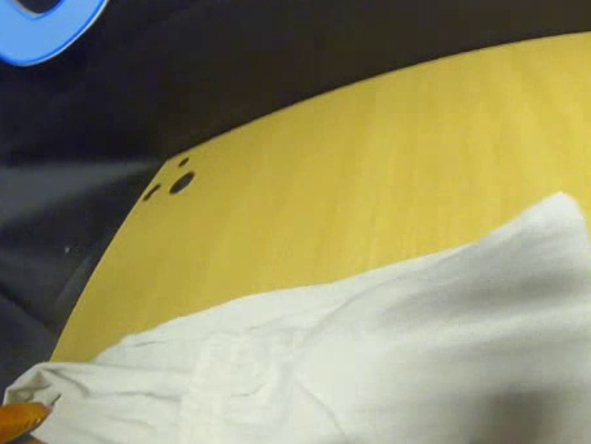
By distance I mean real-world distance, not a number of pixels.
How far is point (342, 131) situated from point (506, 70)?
0.795ft

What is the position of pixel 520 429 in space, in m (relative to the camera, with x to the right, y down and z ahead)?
(0.110, 0.116, 0.160)

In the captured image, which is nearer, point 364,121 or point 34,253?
point 364,121

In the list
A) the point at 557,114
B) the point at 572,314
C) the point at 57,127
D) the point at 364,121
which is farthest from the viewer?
the point at 57,127

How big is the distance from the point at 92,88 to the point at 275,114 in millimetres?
347

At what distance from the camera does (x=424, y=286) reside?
0.857ft

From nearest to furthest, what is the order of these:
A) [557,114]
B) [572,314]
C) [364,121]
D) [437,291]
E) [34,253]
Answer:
[572,314]
[437,291]
[557,114]
[364,121]
[34,253]

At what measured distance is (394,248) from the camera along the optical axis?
33.5cm

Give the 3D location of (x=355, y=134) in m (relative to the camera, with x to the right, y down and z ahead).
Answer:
(0.074, -0.130, 0.525)

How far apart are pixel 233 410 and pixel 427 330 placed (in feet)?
0.499

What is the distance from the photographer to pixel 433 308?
243 mm

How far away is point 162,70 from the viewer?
2.040ft

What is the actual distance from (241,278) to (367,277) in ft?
0.518

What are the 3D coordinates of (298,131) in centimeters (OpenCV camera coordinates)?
(0.1, -15.6, 62.2)

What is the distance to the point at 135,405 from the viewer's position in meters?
0.323

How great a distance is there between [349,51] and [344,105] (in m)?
0.098

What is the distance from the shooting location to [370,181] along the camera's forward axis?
1.406 ft

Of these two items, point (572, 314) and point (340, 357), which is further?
point (340, 357)

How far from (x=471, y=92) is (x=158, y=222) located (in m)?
0.515

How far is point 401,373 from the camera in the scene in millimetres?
223

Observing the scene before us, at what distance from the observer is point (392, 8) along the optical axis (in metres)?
0.489

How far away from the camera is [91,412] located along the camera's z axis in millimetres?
343
